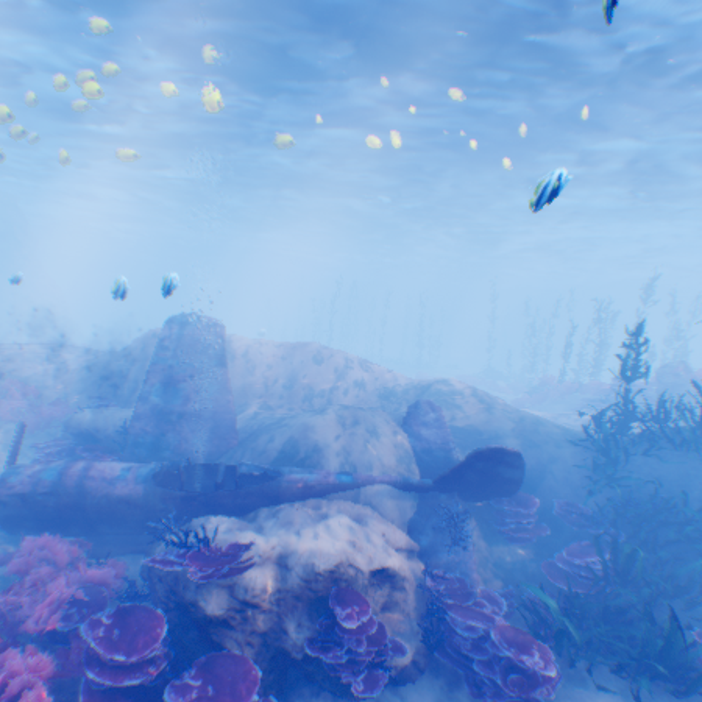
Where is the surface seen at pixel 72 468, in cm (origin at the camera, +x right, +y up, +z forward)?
(-557, -241, 989)

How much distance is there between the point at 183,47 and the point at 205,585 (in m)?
17.9

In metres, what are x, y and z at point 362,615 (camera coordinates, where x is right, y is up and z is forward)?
(0.17, -3.84, 6.81)

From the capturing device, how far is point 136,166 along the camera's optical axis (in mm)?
34252

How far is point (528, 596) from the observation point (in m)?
9.00

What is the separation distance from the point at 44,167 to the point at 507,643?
42112 mm

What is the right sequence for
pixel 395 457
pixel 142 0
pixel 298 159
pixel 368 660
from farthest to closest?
pixel 298 159
pixel 142 0
pixel 395 457
pixel 368 660

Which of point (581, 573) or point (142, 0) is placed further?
point (142, 0)

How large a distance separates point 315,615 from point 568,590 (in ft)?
16.0

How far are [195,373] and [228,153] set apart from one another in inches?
776

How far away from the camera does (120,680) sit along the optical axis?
5998 mm

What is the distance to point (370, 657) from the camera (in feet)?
22.7

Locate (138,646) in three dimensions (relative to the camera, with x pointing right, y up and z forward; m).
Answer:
(-2.81, -3.92, 6.24)

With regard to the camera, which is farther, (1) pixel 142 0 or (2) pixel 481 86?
(2) pixel 481 86

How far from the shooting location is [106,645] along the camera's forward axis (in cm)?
624

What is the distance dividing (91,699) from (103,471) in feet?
15.2

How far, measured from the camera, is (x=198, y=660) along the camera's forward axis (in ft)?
20.9

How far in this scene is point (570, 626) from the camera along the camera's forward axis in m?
7.58

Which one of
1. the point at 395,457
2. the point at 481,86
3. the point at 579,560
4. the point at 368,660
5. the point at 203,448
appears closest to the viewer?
the point at 368,660

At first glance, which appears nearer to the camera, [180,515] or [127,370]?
[180,515]

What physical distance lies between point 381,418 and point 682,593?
689 cm

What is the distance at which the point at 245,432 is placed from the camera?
12.9 metres

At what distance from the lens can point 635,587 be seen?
8907mm
